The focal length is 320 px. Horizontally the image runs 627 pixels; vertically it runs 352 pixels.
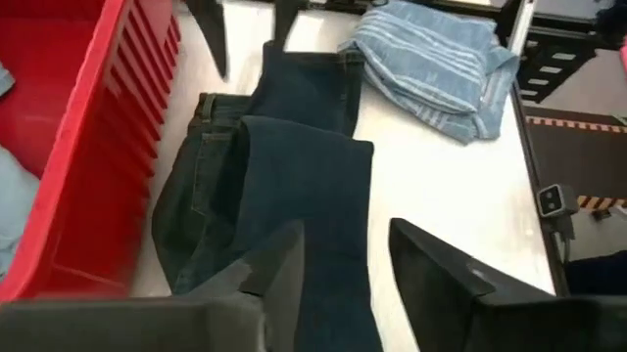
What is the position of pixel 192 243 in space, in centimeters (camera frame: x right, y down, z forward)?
(-16.0, 8.3, 40.7)

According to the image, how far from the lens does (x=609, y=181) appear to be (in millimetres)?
1709

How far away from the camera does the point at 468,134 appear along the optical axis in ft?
1.87

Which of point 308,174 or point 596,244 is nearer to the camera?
point 308,174

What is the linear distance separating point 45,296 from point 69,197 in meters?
0.08

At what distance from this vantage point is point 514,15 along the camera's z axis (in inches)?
26.14

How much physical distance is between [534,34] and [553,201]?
1.511ft

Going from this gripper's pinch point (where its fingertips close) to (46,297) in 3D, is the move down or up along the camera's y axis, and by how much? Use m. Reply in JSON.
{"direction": "down", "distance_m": 0.071}

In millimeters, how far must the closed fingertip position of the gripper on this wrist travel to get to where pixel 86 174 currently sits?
289

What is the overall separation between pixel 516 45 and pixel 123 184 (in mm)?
758

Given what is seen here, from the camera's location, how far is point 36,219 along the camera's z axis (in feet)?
0.74

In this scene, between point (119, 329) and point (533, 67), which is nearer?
point (119, 329)

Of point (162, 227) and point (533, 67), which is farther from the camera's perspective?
point (533, 67)

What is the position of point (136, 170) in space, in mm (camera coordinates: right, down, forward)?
(-236, -11, 413)

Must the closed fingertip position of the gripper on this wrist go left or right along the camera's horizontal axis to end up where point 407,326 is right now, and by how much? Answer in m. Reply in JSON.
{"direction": "right", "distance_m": 0.112}

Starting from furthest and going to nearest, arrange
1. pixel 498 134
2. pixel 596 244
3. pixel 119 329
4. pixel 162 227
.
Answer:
pixel 596 244
pixel 498 134
pixel 162 227
pixel 119 329

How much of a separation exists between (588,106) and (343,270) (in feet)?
7.78

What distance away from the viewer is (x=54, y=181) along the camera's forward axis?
23.7 centimetres

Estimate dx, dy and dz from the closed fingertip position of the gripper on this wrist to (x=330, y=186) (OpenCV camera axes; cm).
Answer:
(0.9, -1.0, 32.3)

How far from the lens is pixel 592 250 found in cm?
152.4

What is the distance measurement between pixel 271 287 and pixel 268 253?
0.047ft

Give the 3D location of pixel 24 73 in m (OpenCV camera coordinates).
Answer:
(-0.487, -0.177, 0.524)

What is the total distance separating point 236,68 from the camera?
60.1 cm

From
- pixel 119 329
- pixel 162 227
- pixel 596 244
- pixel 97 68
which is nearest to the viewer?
pixel 119 329

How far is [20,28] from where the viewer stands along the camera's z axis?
0.57m

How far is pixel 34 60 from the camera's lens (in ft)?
1.77

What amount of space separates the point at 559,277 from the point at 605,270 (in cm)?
8.2
